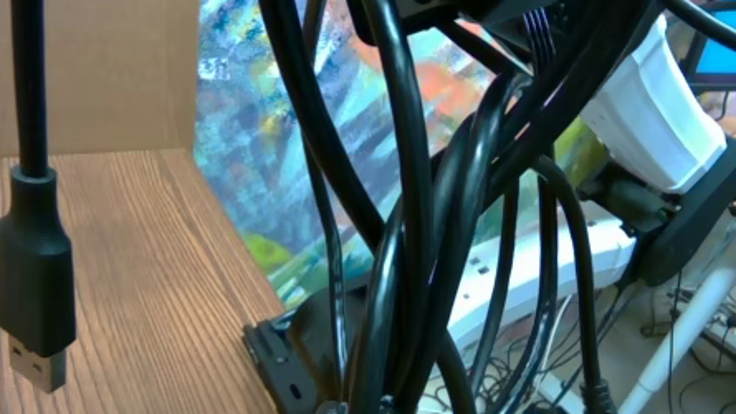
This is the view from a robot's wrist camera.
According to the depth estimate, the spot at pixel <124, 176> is 0.723 metres from the camera.
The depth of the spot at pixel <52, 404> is 0.417 metres.
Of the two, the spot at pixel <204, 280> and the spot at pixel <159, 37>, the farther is the spot at pixel <159, 37>.
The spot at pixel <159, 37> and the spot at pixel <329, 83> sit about 0.285 metres from each other.
